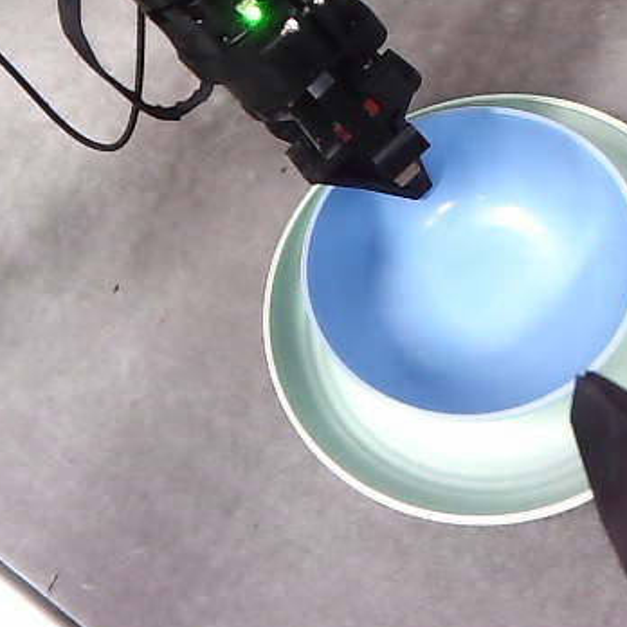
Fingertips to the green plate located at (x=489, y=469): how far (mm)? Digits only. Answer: 245
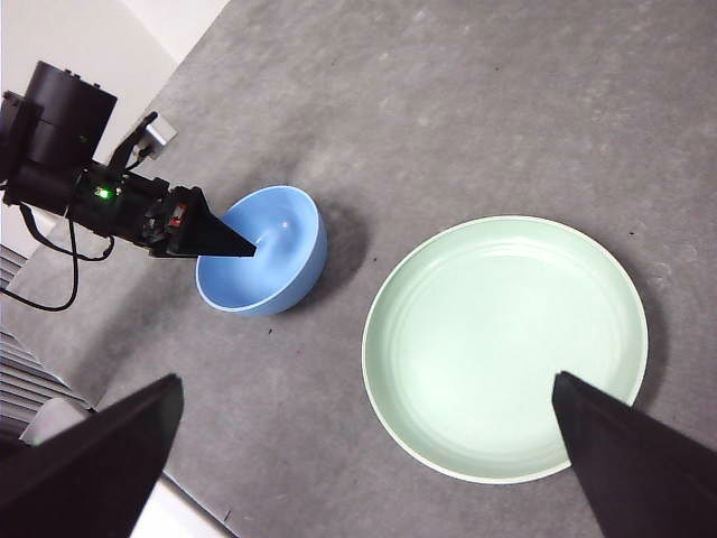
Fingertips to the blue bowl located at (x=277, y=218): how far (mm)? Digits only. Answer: 406
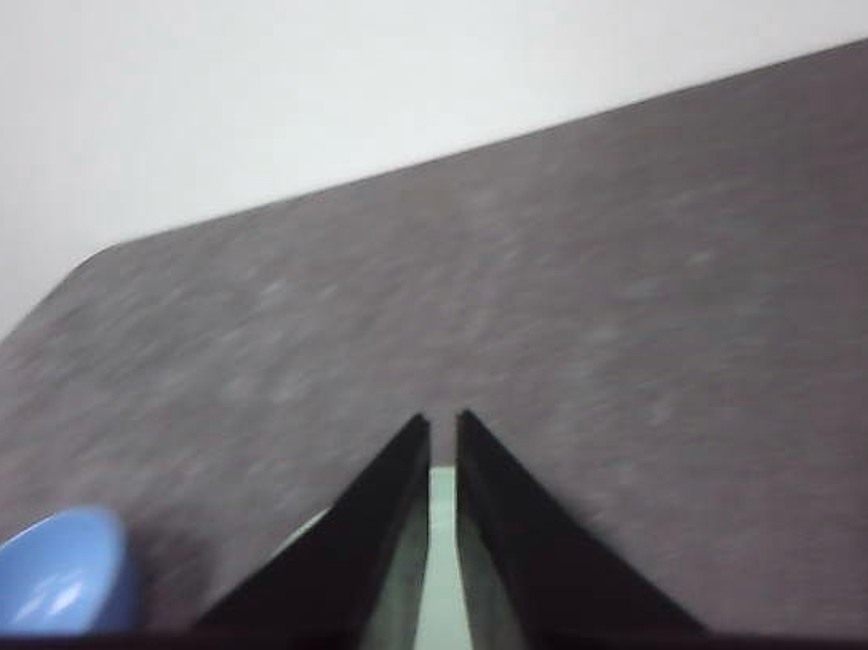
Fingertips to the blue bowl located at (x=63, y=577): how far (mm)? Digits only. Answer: 443
